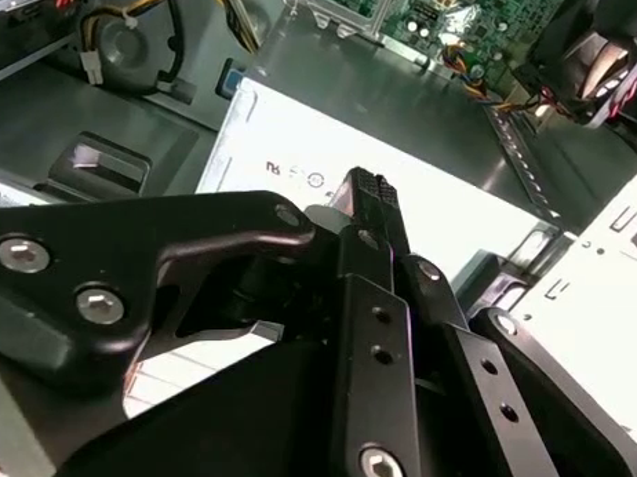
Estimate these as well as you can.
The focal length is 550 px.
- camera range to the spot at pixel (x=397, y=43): 315 mm
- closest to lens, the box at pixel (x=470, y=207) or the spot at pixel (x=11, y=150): the box at pixel (x=470, y=207)
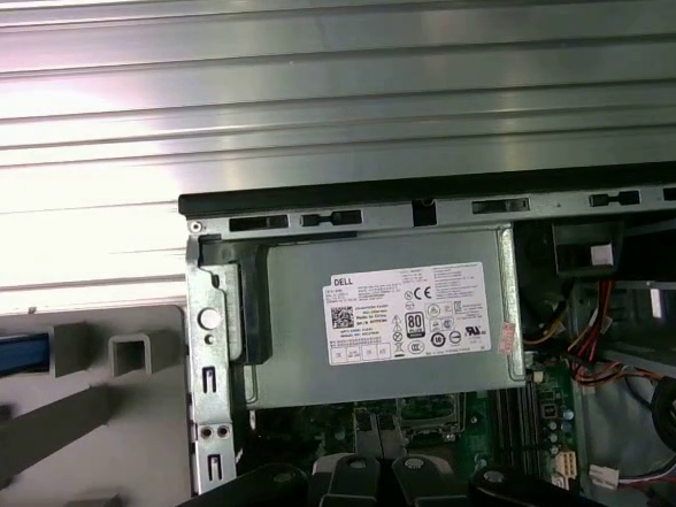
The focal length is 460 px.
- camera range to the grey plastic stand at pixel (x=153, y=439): 362 mm
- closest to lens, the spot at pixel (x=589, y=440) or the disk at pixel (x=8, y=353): the disk at pixel (x=8, y=353)
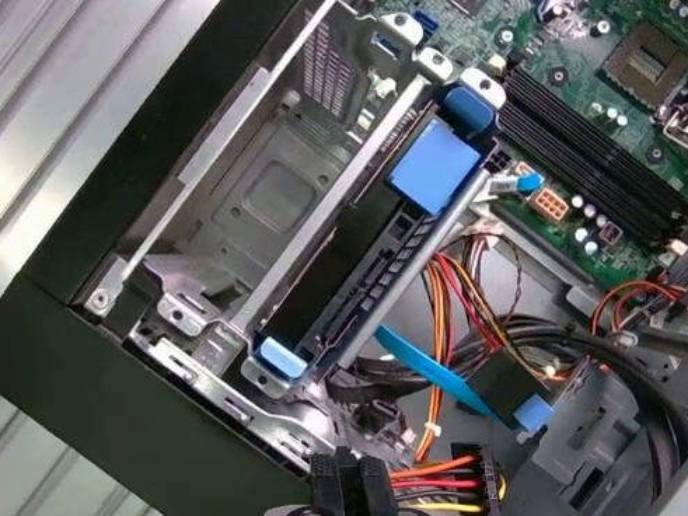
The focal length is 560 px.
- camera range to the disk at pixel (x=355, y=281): 193 mm
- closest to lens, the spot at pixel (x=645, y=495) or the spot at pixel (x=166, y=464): the spot at pixel (x=166, y=464)
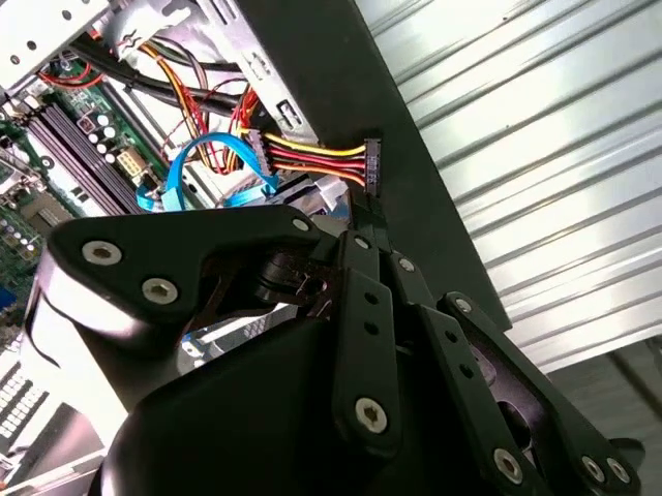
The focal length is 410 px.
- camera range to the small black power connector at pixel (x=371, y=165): 155 mm
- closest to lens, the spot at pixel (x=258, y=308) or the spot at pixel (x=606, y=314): the spot at pixel (x=258, y=308)
